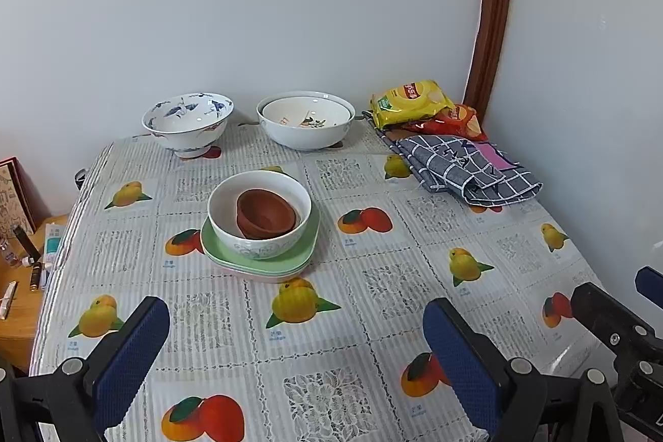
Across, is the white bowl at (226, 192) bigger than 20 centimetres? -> Nope.
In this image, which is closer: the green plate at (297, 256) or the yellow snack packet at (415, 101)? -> Pretty sure it's the green plate.
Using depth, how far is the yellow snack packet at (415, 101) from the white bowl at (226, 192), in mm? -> About 470 millimetres apart.
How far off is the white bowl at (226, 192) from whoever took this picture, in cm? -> I'd estimate 37.7 centimetres.
